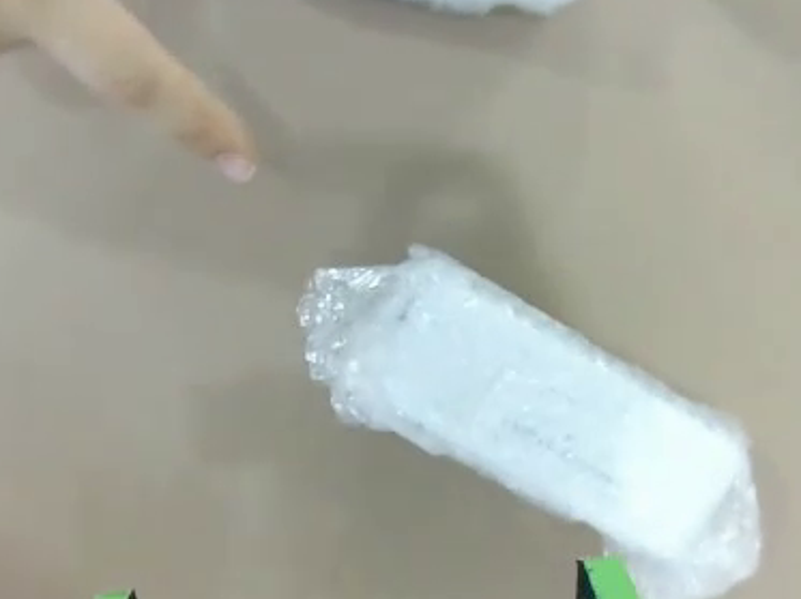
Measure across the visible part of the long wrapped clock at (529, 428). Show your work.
Physical size ≈ 5.7 cm
Edge pixels: (497, 482), (586, 338)
Apparent size = √((586 - 497)² + (482 - 338)²) = 169 px
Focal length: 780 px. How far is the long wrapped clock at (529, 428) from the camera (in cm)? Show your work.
Distance from the camera = focal length × physical size / apparent size = 780 × 5.7 / 169 = 26.3 cm
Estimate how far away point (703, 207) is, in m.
0.315
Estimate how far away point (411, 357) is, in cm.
25.2
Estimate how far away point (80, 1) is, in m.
0.165
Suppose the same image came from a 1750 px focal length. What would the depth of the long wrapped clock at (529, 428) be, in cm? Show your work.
Distance from the camera = focal length × physical size / apparent size = 1750 × 5.7 / 169 = 59.0 cm
